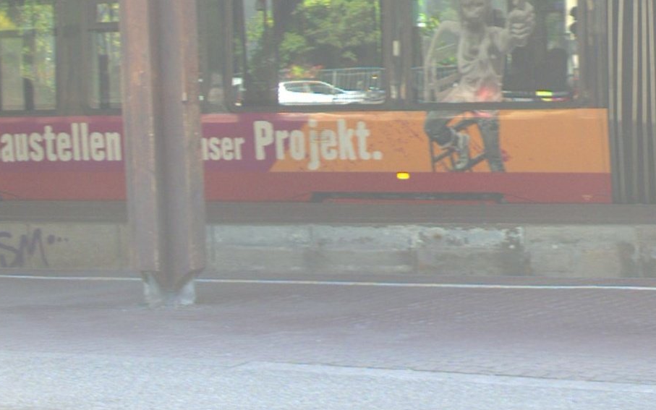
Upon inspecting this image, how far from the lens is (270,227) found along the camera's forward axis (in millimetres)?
21518

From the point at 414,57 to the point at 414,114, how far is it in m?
0.56

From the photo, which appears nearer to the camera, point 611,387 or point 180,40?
point 611,387

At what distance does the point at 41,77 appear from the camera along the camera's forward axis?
26609 millimetres

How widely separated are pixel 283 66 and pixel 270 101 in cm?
78

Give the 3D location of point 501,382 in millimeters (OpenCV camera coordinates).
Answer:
(783, 797, 11220)

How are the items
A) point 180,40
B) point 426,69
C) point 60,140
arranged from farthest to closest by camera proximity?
point 60,140 > point 426,69 > point 180,40

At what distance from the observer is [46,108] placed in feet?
86.0

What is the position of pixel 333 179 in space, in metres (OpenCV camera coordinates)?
(0.06, -0.24, 23.70)

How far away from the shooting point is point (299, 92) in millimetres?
26409

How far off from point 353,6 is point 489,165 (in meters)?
3.88

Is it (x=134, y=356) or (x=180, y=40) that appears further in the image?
(x=180, y=40)

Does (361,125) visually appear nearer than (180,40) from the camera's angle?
No

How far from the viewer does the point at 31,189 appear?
25886 mm

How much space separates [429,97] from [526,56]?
41.7 inches

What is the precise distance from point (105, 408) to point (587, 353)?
277 centimetres

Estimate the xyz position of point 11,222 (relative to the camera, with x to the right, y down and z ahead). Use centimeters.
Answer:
(-295, 16, 2330)

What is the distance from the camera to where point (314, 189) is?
78.3ft

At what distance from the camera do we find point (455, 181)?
75.4 ft

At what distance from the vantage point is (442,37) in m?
23.0

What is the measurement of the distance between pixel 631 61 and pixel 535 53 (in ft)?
3.26

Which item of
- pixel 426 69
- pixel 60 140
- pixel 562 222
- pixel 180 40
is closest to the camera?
pixel 180 40

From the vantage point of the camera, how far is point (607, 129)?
22.0 meters
